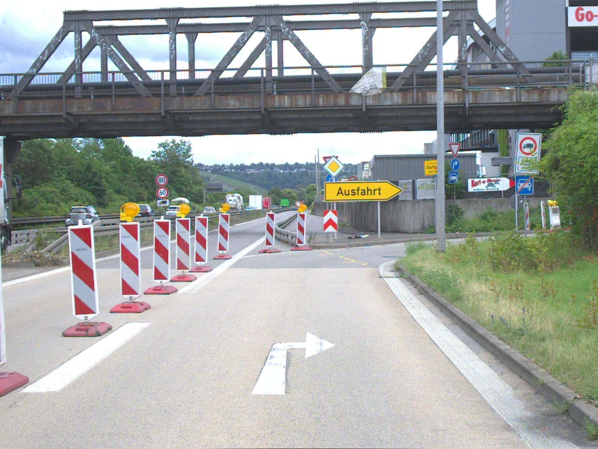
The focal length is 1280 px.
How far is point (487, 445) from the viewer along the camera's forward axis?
8.26 metres

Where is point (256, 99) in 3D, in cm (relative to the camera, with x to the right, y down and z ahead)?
(-209, -616, 6362)

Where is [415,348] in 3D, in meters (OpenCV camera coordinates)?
(1.25, 1.33, 13.76)

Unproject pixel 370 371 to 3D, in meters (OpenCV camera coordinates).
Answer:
(0.66, 1.36, 11.88)

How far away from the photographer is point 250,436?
8.55 metres

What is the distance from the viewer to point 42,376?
438 inches

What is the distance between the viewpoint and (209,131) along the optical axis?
236 ft

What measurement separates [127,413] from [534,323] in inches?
227

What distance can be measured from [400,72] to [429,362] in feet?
167

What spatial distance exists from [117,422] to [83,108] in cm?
5670

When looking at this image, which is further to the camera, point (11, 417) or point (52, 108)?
point (52, 108)

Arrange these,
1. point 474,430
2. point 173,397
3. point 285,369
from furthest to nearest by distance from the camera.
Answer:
point 285,369
point 173,397
point 474,430

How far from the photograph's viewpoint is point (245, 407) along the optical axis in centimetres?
982

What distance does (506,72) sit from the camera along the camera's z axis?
67339mm

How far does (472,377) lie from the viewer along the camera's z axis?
1157 centimetres

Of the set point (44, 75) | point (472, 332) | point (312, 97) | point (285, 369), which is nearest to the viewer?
point (285, 369)

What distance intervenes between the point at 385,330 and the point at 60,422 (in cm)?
726

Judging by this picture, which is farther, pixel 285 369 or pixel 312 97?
pixel 312 97

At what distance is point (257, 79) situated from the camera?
68.8 m

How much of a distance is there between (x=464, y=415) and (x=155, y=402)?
2.39 m

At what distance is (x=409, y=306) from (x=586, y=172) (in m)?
9.41

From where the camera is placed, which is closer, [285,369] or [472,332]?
[285,369]

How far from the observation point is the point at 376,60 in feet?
207
